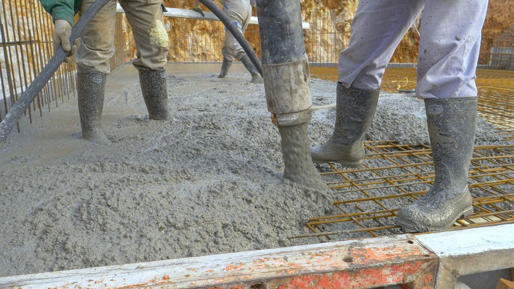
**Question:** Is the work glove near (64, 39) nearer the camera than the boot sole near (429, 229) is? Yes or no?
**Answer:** No.

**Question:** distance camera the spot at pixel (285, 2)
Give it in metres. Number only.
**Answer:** 2.23

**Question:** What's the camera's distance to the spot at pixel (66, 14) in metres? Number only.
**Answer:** 2.62

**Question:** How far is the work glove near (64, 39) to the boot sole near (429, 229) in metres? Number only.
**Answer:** 1.61

